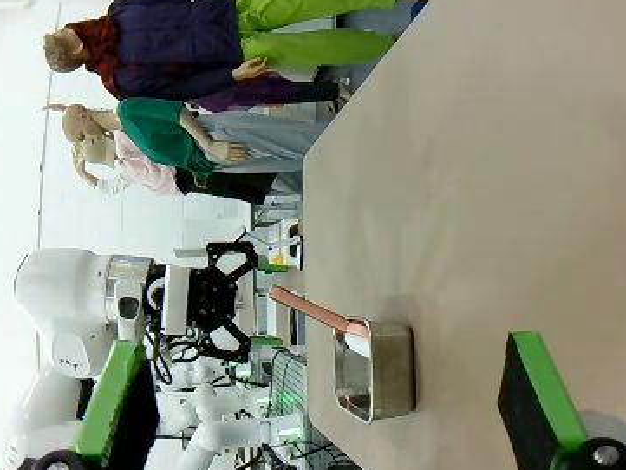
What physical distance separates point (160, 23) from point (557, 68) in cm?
233.7

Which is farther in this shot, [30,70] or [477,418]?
[30,70]

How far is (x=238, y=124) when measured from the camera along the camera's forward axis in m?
2.611

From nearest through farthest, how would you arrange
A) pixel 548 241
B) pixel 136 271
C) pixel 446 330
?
pixel 548 241 → pixel 446 330 → pixel 136 271

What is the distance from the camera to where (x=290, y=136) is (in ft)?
8.733

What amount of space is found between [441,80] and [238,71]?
206.6 cm

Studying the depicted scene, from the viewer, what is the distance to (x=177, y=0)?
252.3 cm

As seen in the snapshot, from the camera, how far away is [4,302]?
457.4 cm

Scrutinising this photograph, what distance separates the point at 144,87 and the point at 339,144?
5.598 feet

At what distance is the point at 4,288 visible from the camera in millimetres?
4583

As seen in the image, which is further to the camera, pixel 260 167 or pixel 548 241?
pixel 260 167

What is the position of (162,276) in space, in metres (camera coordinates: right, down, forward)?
(-0.171, 0.049, 0.702)

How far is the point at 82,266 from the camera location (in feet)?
2.373

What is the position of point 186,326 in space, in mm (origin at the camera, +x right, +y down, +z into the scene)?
(-142, 104, 694)

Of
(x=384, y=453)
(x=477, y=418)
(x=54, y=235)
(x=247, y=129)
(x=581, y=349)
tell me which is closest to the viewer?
(x=581, y=349)

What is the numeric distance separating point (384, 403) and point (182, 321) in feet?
0.798

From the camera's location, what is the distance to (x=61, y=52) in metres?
2.363

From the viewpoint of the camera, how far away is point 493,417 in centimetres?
52.9

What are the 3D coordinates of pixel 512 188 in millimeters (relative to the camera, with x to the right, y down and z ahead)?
(167, -38, 507)

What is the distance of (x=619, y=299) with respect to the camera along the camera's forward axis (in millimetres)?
366

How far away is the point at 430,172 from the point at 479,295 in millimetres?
171

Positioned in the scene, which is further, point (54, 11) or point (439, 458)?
point (54, 11)

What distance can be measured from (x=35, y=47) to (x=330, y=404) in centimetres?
480.8
